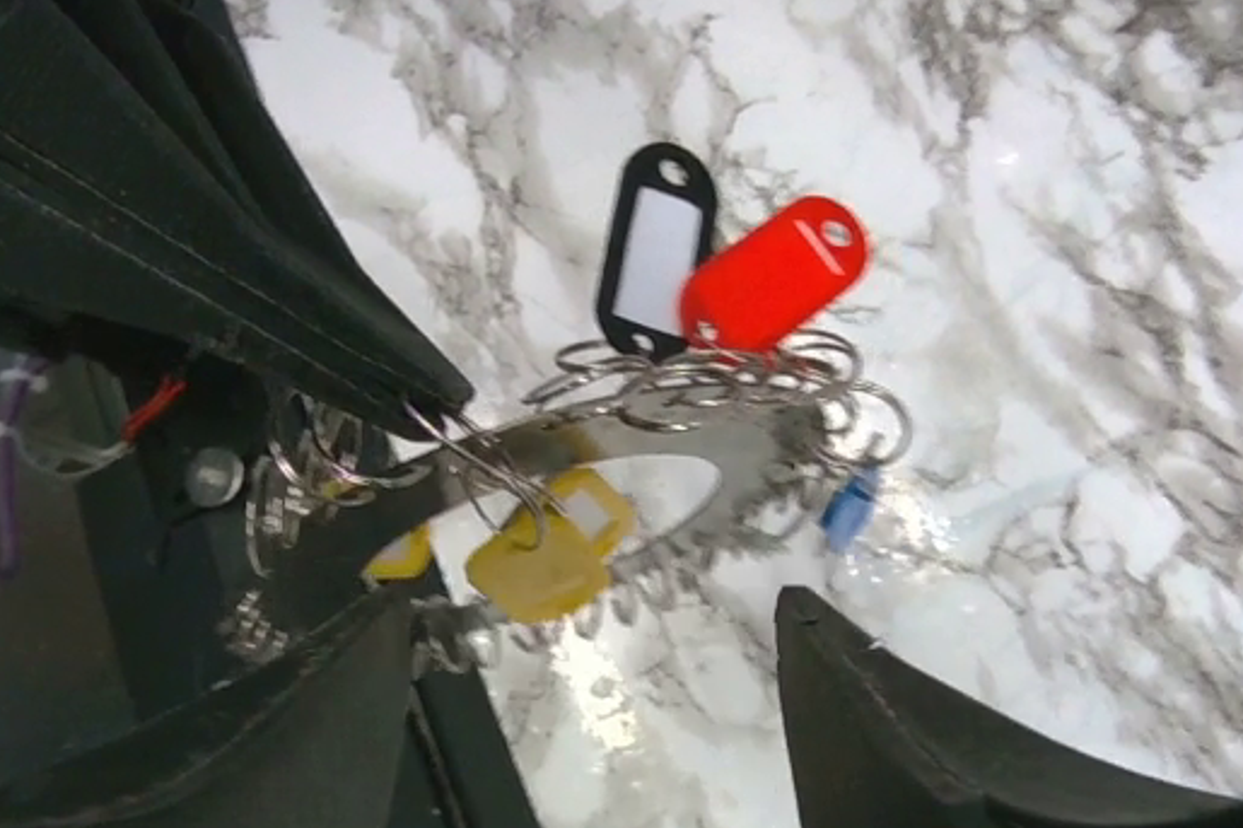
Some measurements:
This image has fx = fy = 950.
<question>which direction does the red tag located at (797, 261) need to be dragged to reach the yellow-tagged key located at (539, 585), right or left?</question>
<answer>Left.</answer>
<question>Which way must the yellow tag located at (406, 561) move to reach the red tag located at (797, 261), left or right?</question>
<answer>Right.</answer>
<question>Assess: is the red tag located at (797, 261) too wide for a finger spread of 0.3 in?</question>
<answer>Yes.</answer>
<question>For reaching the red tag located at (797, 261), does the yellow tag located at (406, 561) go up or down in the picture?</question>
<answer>Up.</answer>
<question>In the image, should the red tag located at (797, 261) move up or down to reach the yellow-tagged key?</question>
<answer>Down.</answer>
